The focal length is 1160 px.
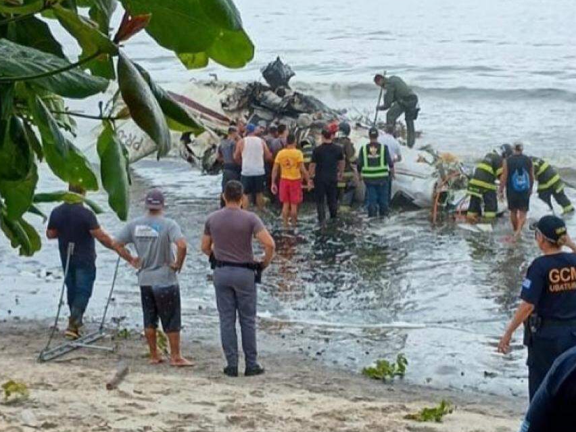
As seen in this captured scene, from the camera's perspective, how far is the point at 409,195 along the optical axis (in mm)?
19911

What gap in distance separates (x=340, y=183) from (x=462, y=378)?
981 cm

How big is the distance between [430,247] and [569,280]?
912 cm

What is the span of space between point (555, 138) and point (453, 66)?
27.5 metres

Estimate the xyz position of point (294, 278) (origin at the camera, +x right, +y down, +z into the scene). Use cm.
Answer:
(8, 78, 1463)

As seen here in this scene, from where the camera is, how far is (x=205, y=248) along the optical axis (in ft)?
31.6

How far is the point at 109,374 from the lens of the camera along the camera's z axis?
933 centimetres

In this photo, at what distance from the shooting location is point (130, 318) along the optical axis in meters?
12.5

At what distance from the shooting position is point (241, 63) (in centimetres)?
251

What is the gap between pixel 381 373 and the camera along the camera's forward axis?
33.3 ft

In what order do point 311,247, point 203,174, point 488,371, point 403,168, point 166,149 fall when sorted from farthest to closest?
point 203,174, point 403,168, point 311,247, point 488,371, point 166,149

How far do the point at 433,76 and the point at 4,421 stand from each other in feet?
163

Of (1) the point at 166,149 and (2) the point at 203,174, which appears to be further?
(2) the point at 203,174

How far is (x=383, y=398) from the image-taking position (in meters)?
9.36

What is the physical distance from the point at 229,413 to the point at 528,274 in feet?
7.43

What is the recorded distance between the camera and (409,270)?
15235mm

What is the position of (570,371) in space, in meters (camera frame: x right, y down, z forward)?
(0.63, 0.35, 2.58)

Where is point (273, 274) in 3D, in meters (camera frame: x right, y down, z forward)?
(-0.19, 0.75, 14.89)

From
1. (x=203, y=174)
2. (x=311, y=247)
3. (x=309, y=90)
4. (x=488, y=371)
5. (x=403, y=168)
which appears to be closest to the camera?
(x=488, y=371)

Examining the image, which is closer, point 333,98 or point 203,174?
point 203,174

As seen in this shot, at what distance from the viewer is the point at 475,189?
59.9ft

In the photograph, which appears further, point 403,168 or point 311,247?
point 403,168

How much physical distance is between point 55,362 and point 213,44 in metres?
7.93
